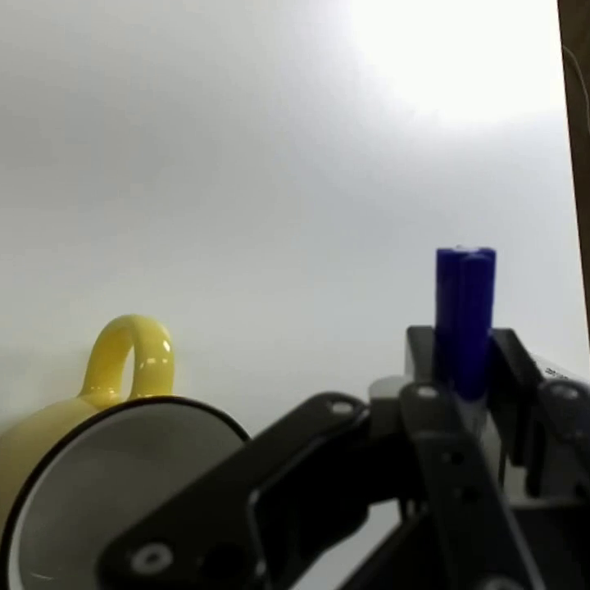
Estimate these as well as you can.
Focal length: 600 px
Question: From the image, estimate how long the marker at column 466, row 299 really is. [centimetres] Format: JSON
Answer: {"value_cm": 3.7}

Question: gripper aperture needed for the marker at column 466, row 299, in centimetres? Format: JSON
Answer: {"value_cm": 1.4}

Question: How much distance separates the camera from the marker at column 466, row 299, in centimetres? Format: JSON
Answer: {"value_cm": 14.5}

